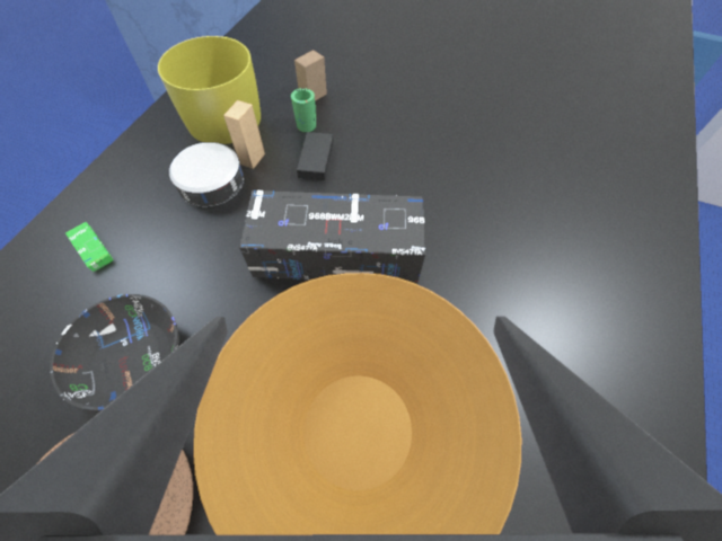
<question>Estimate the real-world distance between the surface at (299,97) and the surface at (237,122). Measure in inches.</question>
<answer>4.7 inches.</answer>
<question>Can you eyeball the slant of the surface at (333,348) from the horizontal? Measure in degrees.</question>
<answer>47 degrees.</answer>
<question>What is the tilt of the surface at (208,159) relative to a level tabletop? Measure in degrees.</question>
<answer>0 degrees.</answer>
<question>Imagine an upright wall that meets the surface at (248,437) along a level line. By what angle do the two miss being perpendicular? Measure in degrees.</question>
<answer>48 degrees.</answer>
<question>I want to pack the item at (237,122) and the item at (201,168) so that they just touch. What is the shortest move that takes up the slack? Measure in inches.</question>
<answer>0.2 inches.</answer>
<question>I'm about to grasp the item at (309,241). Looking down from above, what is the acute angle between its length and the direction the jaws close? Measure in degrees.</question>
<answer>2 degrees.</answer>
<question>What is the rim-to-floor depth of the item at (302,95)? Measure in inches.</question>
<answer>1.7 inches.</answer>
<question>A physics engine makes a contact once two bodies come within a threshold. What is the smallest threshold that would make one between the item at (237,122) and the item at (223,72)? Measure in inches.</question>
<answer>0.9 inches.</answer>
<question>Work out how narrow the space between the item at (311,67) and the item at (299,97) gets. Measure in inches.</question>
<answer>1.3 inches.</answer>
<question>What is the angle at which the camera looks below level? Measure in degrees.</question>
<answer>59 degrees.</answer>
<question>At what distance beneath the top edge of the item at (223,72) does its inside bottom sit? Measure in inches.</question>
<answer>3.4 inches.</answer>
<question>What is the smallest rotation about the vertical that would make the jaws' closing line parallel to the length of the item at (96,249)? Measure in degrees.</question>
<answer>48 degrees.</answer>
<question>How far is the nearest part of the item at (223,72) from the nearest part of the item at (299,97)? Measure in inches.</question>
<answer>2.0 inches.</answer>
